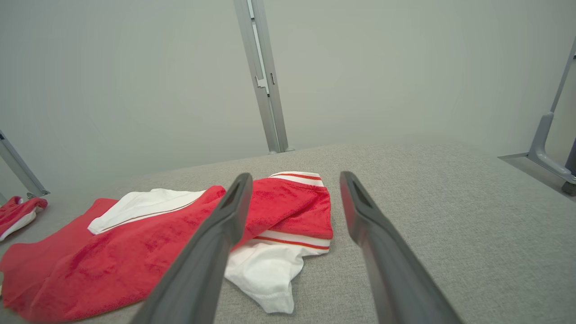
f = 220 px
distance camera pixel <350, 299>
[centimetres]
Looks like 20.3 cm.
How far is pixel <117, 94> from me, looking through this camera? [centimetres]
Approximately 72.6 cm.
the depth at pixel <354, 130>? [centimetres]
Depth: 80.2 cm.
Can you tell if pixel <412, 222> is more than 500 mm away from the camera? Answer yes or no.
no
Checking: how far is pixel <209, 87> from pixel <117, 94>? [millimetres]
The distance is about 315 mm.
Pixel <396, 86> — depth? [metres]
It's 0.730 m away.
